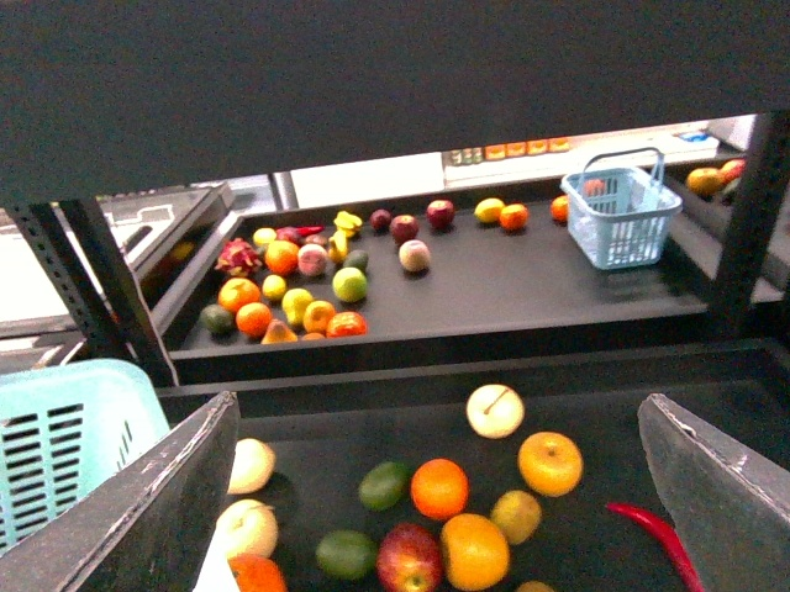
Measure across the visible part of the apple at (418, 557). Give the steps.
Actual size ≈ 8.1 cm
Edge pixels: (377, 557), (441, 557)
Size in pixels = 441 − 377 = 64 px
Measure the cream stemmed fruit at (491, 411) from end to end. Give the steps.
Actual size ≈ 9.6 cm
Edge pixels: (465, 411), (523, 411)
Size in pixels = 523 − 465 = 58 px
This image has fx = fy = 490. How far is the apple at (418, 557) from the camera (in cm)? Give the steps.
Depth = focal length × actual size / size in pixels = 490 × 8.1 / 64 = 62.0 cm
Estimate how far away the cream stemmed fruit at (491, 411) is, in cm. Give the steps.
Depth = focal length × actual size / size in pixels = 490 × 9.6 / 58 = 81.1 cm
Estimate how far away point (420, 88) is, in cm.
28.7
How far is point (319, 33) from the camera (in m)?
0.268
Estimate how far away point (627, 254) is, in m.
1.387
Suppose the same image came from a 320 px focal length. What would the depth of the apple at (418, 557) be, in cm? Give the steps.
Depth = focal length × actual size / size in pixels = 320 × 8.1 / 64 = 40.5 cm
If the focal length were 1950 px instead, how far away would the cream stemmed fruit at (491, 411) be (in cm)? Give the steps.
Depth = focal length × actual size / size in pixels = 1950 × 9.6 / 58 = 322.8 cm
